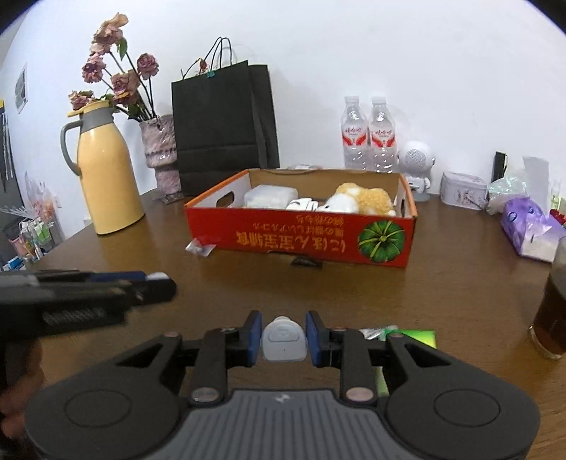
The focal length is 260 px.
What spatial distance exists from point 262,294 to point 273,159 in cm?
44.4

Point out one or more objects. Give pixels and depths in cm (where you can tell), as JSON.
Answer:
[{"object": "small clear packet", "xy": [201, 247]}, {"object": "tin", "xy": [463, 188], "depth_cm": 46.3}, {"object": "purple pack", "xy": [531, 226]}, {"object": "green packet", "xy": [423, 337]}, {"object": "flower vase", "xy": [161, 149], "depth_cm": 63.7}, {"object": "dark drink glass", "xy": [552, 311]}]

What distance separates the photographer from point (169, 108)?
68.8 centimetres

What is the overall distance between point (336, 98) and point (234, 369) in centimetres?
59.5

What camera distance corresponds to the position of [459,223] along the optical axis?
0.414 metres

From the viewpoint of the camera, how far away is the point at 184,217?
537mm

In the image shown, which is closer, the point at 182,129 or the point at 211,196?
the point at 211,196

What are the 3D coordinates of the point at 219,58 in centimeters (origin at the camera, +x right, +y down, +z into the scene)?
(-17.9, -53.6, 55.7)

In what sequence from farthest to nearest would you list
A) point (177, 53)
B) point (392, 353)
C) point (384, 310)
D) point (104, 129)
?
point (177, 53)
point (104, 129)
point (384, 310)
point (392, 353)

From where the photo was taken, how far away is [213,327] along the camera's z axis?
0.846 ft

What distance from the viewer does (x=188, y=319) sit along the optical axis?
0.884 feet

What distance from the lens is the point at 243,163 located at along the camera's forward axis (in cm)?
58.1

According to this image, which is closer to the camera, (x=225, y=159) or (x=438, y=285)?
(x=438, y=285)

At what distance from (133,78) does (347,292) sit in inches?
27.21

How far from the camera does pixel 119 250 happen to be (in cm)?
43.6

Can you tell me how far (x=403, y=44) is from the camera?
1.337 ft

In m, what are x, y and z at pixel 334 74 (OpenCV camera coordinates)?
(0.115, -0.423, 0.507)

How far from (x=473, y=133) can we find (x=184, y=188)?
2.491 feet
